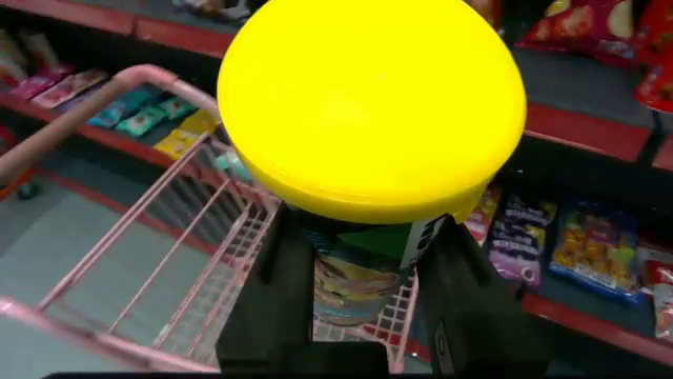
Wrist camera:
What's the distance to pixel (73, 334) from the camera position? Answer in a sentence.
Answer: The z-distance from the camera to pixel (73, 334) is 410 millimeters.
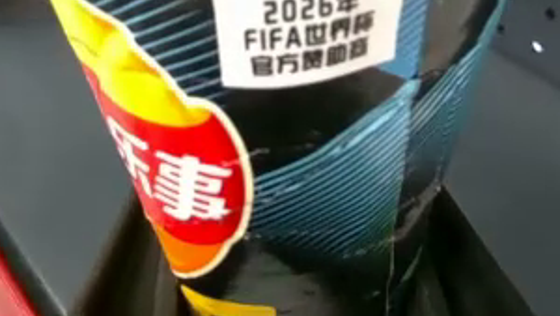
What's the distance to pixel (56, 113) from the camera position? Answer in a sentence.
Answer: The z-distance from the camera to pixel (56, 113) is 350 millimeters.
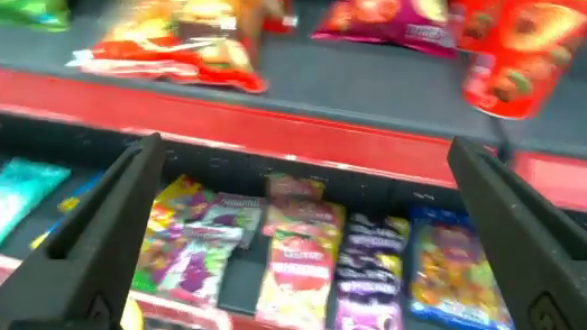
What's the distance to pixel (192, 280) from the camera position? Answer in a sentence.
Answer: The z-distance from the camera to pixel (192, 280) is 611 millimeters.
